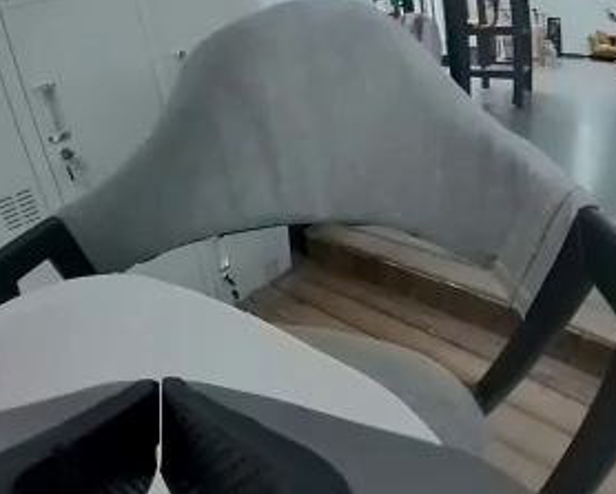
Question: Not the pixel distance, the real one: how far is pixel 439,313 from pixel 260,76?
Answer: I get 760 mm.

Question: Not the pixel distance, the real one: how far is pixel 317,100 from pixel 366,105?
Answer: I get 56 mm.

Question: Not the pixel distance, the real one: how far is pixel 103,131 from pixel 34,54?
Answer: I get 193 mm.

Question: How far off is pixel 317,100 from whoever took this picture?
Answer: Looks like 382 mm.

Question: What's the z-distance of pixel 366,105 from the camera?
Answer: Maybe 365 mm.

